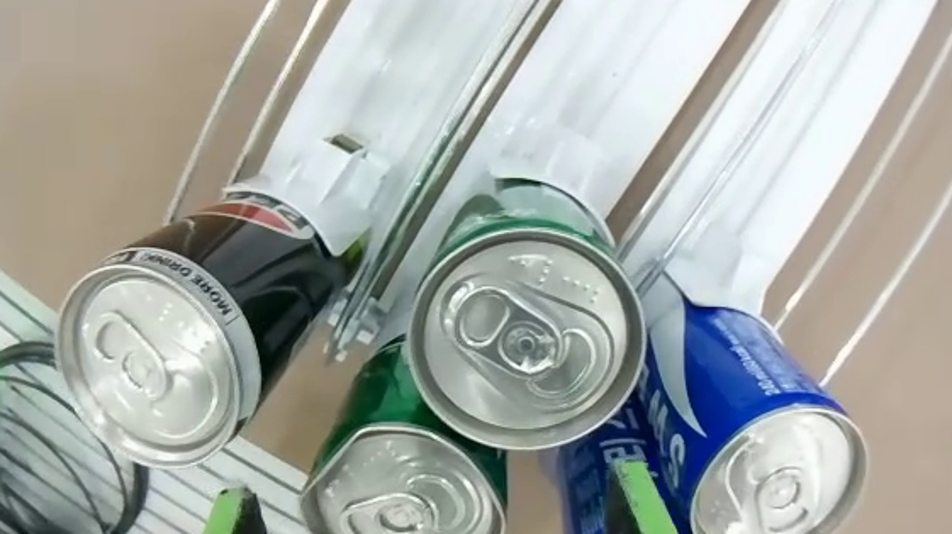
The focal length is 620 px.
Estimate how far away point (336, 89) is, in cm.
23.6
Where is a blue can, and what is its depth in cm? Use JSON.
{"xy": [762, 455], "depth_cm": 13.7}
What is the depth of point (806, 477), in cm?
13.9
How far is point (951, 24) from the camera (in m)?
0.216
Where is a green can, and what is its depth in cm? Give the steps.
Location: (525, 333)
Opposite edges: (430, 270), (636, 377)
Size in the image = √((636 - 430)² + (377 - 270)²) = 232 px
True size ≈ 5.0 cm
Depth = focal length · true size / size in the image = 620 · 5.0 / 232 = 13.4 cm
